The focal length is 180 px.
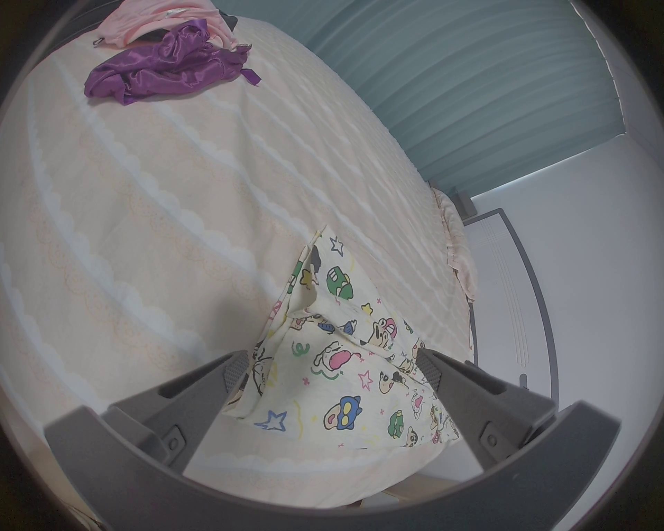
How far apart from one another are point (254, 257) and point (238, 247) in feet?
0.056

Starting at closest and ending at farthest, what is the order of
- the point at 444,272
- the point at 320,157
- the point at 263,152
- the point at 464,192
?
the point at 263,152 → the point at 320,157 → the point at 444,272 → the point at 464,192

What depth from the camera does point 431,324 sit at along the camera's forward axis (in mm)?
403

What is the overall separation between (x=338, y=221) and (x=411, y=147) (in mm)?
1416

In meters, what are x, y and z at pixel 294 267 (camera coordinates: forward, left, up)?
(0.185, 0.038, -0.002)

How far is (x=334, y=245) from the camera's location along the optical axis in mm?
220

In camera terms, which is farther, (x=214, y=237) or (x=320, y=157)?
(x=320, y=157)

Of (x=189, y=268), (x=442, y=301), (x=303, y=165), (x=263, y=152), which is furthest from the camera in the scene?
(x=442, y=301)

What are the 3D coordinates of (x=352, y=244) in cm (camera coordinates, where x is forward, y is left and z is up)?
(26.4, -3.3, 3.1)

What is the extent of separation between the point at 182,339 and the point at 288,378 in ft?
0.282

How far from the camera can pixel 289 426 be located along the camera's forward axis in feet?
0.342

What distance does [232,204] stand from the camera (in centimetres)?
15.3

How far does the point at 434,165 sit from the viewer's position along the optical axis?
1.260 metres

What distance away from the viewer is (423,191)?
2.872ft

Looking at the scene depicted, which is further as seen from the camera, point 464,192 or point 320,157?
point 464,192

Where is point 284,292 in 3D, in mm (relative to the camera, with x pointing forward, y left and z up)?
(167, 44, -26)

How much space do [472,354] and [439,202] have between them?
952mm

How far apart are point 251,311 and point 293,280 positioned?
2.01 inches

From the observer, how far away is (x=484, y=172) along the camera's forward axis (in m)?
1.151

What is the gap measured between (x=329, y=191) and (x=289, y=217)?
10.1 centimetres

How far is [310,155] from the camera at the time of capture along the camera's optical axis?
264 mm

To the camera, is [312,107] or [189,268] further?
[312,107]

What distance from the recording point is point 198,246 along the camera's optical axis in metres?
0.126
